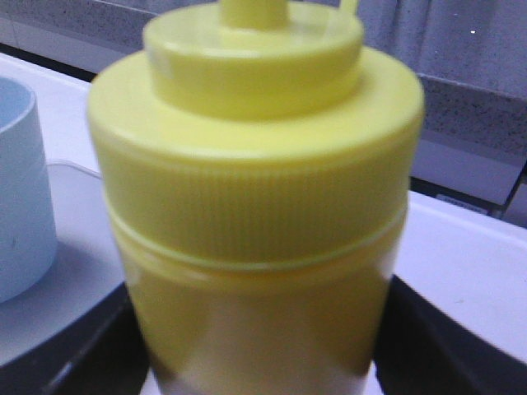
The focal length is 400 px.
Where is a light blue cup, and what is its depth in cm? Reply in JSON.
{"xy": [16, 198], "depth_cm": 16.0}
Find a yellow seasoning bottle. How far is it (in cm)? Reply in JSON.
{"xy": [255, 181], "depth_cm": 5.5}
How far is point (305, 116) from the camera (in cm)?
6.2
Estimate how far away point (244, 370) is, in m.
0.076
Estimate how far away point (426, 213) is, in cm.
31.4
